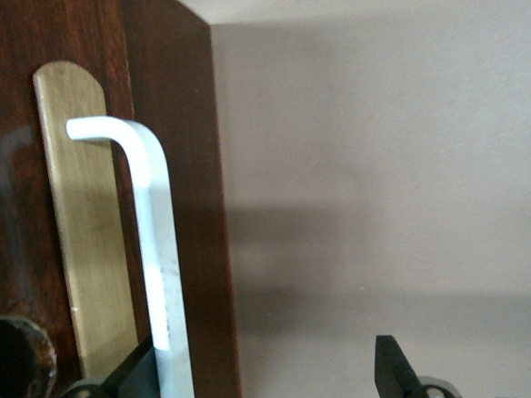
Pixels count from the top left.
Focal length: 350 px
- lateral gap to the white handle: Left: 43 mm.
- the white handle offset above or below gripper aim (wrist camera): Up: 92 mm.
